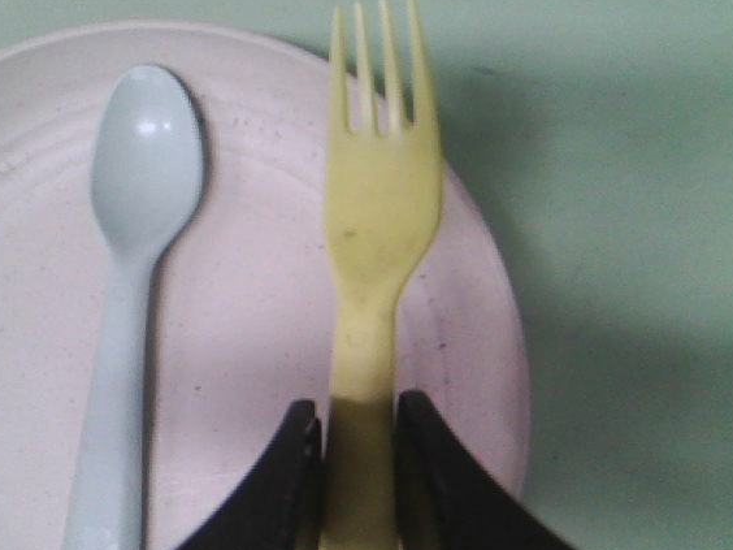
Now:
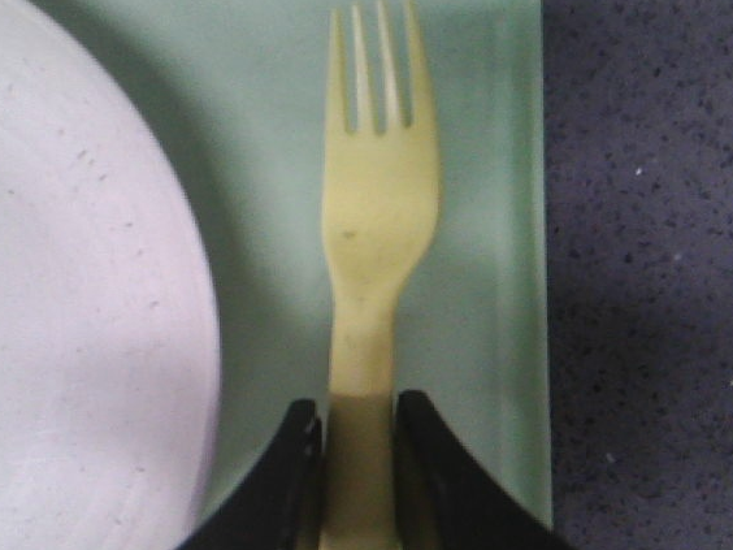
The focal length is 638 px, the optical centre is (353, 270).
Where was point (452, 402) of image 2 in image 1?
[707, 448]
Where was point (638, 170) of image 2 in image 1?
out of view
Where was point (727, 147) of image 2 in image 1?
out of view
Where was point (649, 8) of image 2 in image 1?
out of view
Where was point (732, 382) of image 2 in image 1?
out of view
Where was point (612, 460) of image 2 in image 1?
out of view
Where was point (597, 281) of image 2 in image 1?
out of view
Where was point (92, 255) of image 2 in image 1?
hidden
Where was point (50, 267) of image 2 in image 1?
hidden
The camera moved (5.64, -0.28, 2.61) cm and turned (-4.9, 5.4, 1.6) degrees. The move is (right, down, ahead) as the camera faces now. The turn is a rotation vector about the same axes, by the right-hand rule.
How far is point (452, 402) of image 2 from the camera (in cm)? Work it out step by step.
Match in image 1: (707, 448)
Lens distortion: small
With the camera's turn undone = (707, 448) rotated by (4.9, -5.4, -1.6) degrees = (630, 375)
Shift in x = 630 - 452 = 178 px
Pixels from centre = 630 - 353 = 277 px
Depth = (focal length · move right - pixels from centre · move ahead) / shift = (638 · 5.64 - 277 · 2.61) / 178 = (3598.32 - 722.97) / 178 = 2875.35 / 178 = 16.2 cm
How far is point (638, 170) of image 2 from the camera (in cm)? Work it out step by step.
Match in image 1: out of view, so can't triangulate
Depth by eye ≈ 17.5 cm
